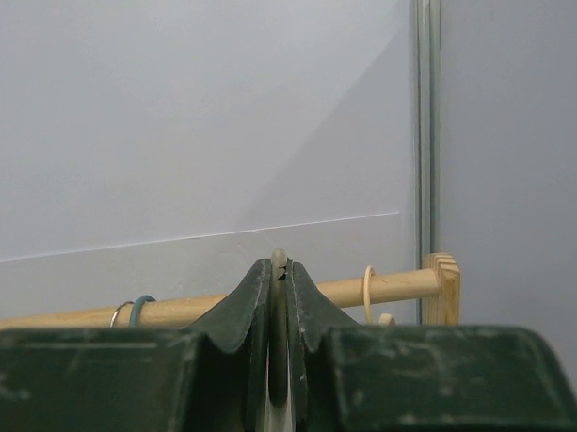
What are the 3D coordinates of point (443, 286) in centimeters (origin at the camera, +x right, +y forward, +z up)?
(15.2, 36.1, -6.9)

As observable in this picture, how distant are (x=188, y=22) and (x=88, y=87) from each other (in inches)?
6.76

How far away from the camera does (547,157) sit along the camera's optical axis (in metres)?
0.43

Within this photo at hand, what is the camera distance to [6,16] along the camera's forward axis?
1.599ft

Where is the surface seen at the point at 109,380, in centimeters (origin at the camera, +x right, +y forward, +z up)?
(-1.5, 3.0, -1.4)

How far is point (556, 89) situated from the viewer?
1.349ft

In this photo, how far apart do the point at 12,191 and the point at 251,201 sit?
1.139 ft

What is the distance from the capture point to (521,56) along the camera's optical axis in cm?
45.0

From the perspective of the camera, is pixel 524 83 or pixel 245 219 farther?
pixel 245 219

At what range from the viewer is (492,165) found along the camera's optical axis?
515mm

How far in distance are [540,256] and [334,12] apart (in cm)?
45.3

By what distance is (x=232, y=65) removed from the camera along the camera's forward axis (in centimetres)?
55.7

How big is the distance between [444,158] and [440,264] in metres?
0.31

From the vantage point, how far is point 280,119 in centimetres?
58.7

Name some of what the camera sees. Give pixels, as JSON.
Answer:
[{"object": "thin grey hanger", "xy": [280, 262]}]

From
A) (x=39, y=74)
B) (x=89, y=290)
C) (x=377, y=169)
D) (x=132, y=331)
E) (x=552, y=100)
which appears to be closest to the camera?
(x=132, y=331)

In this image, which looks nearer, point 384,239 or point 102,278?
point 102,278

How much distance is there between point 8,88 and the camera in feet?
1.64
